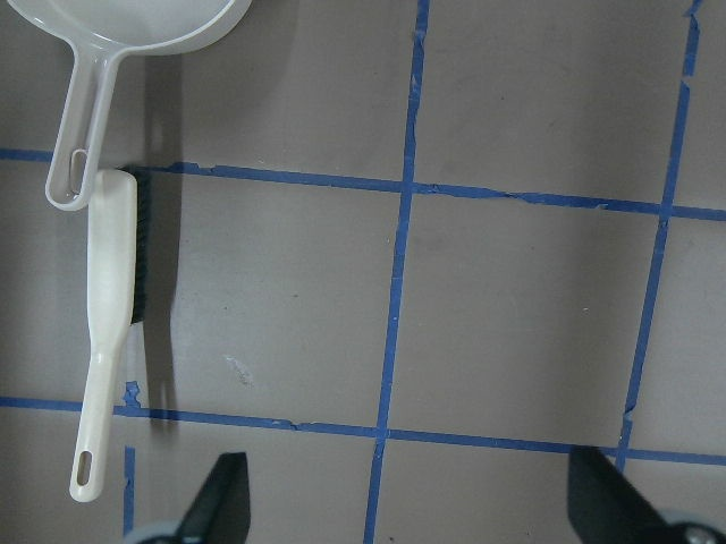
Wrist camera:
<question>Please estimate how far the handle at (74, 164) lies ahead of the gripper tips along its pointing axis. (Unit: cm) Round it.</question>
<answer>I'd say 26 cm.</answer>
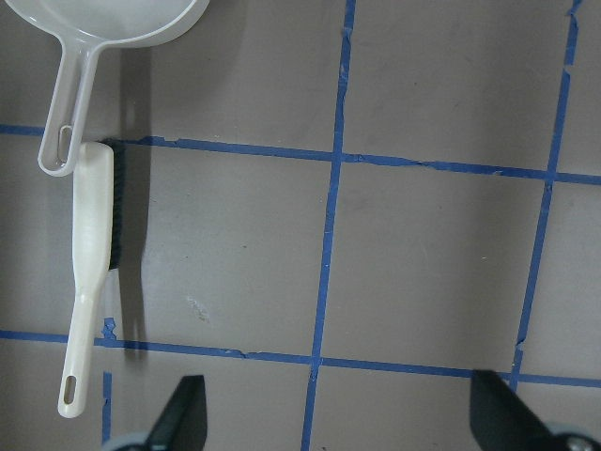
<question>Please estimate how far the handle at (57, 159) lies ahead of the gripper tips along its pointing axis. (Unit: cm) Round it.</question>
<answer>I'd say 25 cm.</answer>
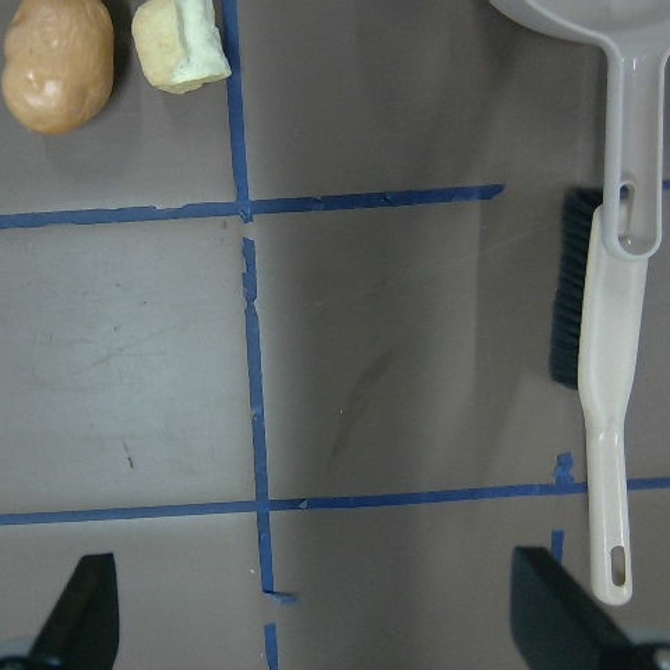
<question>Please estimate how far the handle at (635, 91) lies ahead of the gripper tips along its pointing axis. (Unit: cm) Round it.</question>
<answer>I'd say 24 cm.</answer>
